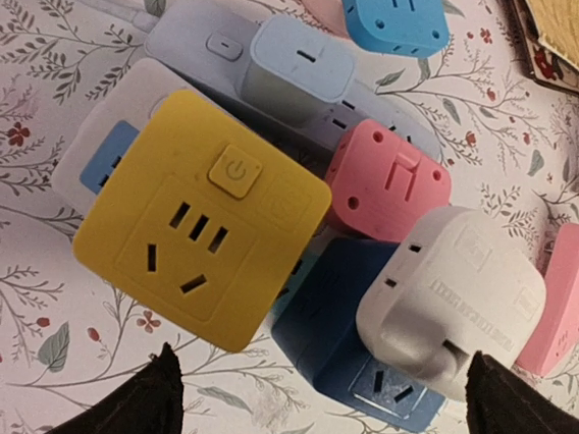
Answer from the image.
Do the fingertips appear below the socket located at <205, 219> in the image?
Yes
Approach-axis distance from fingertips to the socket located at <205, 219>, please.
1.9 centimeters
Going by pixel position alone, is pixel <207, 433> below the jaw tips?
Yes
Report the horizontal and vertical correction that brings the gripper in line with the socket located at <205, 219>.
Left: 3.3 centimeters, then up: 4.3 centimeters
